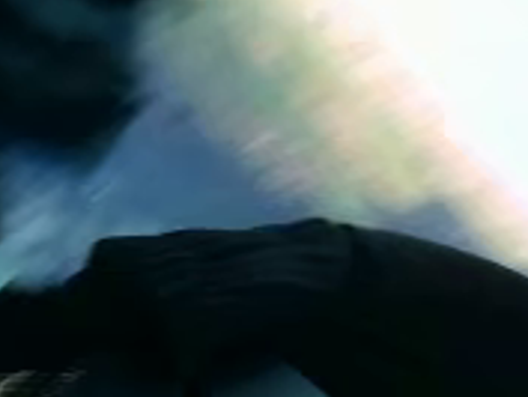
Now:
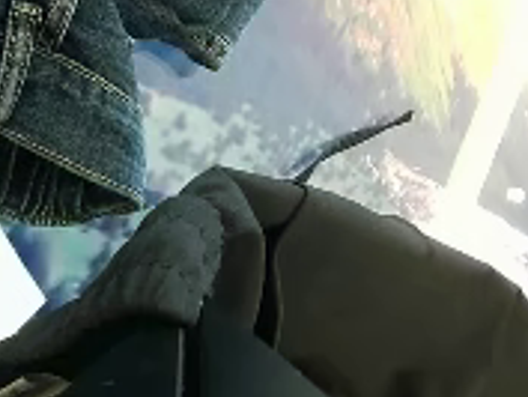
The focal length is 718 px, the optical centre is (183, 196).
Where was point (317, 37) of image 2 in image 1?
[219, 149]
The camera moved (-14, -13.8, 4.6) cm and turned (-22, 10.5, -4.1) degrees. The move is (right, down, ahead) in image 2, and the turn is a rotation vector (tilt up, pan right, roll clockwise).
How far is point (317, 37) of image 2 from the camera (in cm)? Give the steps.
Match in image 1: (219, 149)
Lens distortion: small
With the camera's turn undone = (219, 149) rotated by (22, -10.5, 4.1) degrees = (96, -154)
Parallax in x = 96 − 317 = -221 px
Pixels from centre = 96 − 183 = -87 px
Depth = (focal length × move right − pixels from centre × move ahead) / parallax = (718 × (-14) − (-87) × 4.6) / (-221) = (-10052 − (-400.2)) / (-221) = -9651.8 / (-221) = 43.7 cm
